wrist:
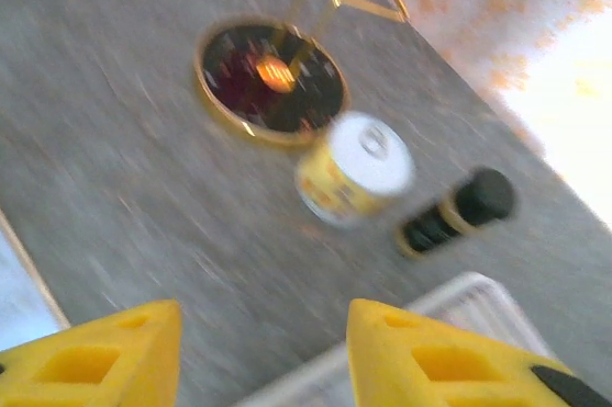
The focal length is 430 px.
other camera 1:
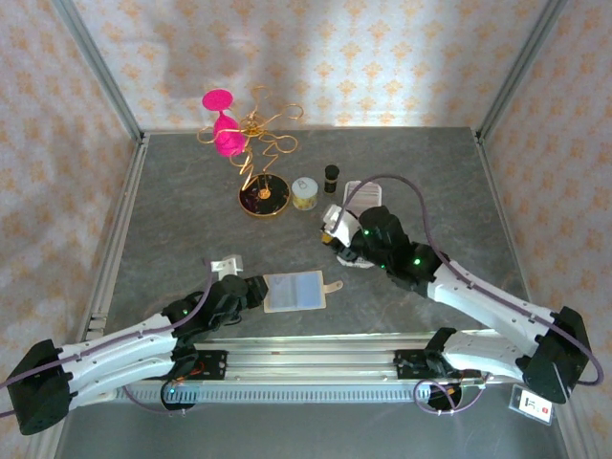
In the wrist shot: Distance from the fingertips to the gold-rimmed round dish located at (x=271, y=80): 330 millimeters.
